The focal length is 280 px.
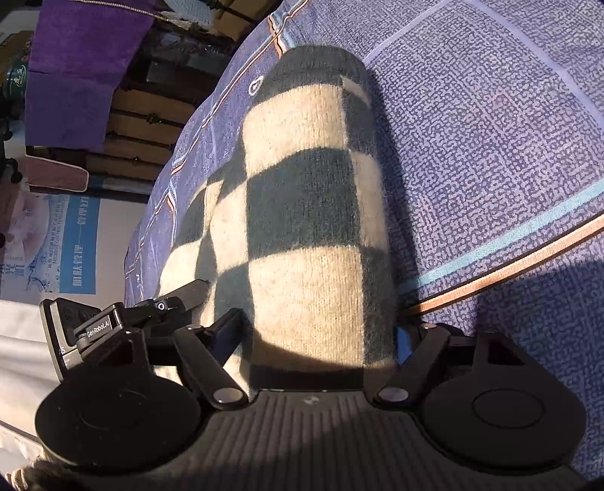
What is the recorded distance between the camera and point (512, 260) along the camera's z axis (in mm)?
98

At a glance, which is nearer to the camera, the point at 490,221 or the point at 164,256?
the point at 490,221

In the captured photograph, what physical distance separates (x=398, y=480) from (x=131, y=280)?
88.2 centimetres

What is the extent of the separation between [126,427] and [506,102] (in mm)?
179

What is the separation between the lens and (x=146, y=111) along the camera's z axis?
735 mm

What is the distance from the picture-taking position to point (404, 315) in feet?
0.437

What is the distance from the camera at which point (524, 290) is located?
0.092m

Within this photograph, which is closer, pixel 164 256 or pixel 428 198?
pixel 428 198

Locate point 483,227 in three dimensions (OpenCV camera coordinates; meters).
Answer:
(0.078, -0.010, 0.109)

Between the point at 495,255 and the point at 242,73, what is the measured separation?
35.6 centimetres

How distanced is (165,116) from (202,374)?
3.249 ft

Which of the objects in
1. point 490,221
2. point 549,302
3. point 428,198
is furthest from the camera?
point 428,198

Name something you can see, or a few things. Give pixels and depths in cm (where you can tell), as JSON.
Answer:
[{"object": "bedsheet", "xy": [490, 132], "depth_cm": 10.6}, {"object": "blue poster", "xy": [75, 245], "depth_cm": 83.0}, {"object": "purple cloth", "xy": [83, 68]}]

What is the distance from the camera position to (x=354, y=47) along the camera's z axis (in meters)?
0.175

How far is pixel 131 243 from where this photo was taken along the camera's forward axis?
0.752m

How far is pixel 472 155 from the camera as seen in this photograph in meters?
0.113

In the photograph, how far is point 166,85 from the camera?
0.719 m

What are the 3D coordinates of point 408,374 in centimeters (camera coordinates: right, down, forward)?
(2.5, 3.3, 6.5)
